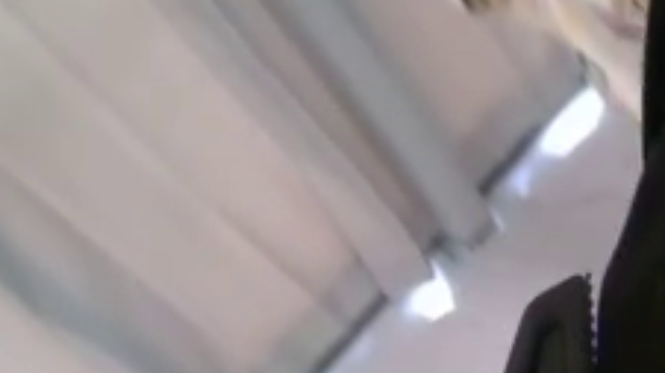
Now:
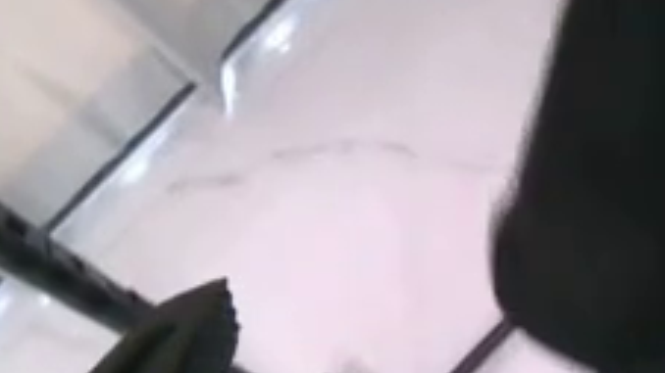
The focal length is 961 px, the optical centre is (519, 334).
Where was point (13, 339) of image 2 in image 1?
out of view
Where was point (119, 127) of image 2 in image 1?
out of view
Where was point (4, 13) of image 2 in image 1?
out of view
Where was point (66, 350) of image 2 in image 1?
out of view
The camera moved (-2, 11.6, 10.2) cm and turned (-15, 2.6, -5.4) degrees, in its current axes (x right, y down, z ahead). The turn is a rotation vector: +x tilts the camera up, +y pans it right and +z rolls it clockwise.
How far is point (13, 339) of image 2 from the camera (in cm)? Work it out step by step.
In image 1: out of view, so can't triangulate
Depth by eye ≈ 140.9 cm
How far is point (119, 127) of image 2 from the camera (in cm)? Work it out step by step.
In image 1: out of view, so can't triangulate
Depth by eye ≈ 144.5 cm
